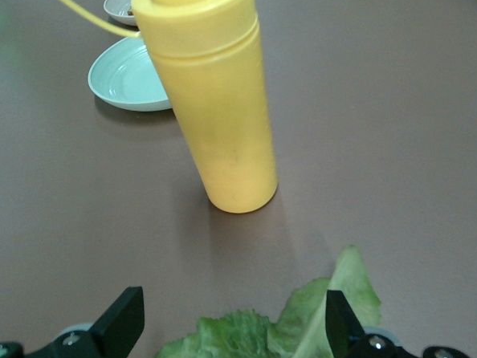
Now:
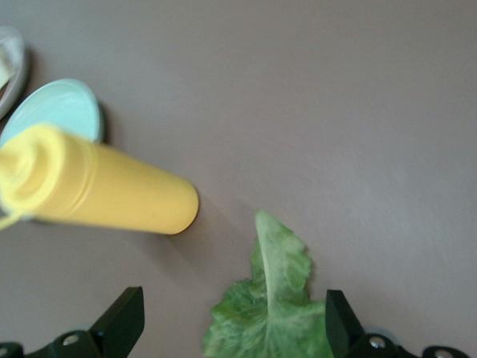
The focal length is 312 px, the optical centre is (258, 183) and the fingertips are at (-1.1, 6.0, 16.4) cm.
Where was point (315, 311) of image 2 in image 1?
out of view
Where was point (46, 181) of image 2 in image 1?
[203, 1]
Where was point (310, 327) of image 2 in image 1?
out of view
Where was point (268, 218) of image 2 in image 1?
[357, 264]
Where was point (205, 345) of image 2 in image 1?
[160, 356]
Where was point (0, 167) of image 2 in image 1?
out of view
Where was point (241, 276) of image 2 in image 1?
[262, 309]
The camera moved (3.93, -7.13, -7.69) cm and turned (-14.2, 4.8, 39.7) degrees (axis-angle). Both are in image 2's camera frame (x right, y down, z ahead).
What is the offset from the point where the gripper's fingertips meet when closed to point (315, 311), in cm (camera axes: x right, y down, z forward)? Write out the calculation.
In image 1: out of view, so can't triangulate
Estimated depth ≈ 26.4 cm
Right of the camera = (x − centre x) × depth ÷ focal length = (315 − 258) × 26.4 ÷ 312 = 4.8 cm
Down from the camera = (y − centre y) × depth ÷ focal length = (311 − 183) × 26.4 ÷ 312 = 10.8 cm
Offset = (right, down, depth) − fingertips = (4.8, 10.8, 26.4) − (-1.1, 6.0, 16.4) = (5.9, 4.8, 10.0) cm
Is that point where the fingertips would close? no
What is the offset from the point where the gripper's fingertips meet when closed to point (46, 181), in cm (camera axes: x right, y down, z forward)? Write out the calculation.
In image 1: (203, 1)
Lens distortion: small
Corrected for the turn = (203, 1) rotated by (14.2, -4.8, -39.7) degrees = (9, -14)
Disparity in y = -14 − 181 = -195 px
Pixels from centre = -14 − 183 = -197 px
Depth = (focal length × move down − pixels from centre × move ahead) ÷ disparity = (312 × (-7.13) − (-197) × (-7.69)) ÷ (-195) = (-2224.56 − 1514.93) ÷ (-195) = -3739.49 ÷ (-195) = 19.2 cm
Right of the camera = (x − centre x) × depth ÷ focal length = (46 − 258) × 19.2 ÷ 312 = -13.0 cm
Down from the camera = (y − centre y) × depth ÷ focal length = (181 − 183) × 19.2 ÷ 312 = -0.1 cm
Offset = (right, down, depth) − fingertips = (-13.0, -0.1, 19.2) − (-1.1, 6.0, 16.4) = (-11.9, -6.1, 2.8) cm
Is that point where the fingertips would close? no
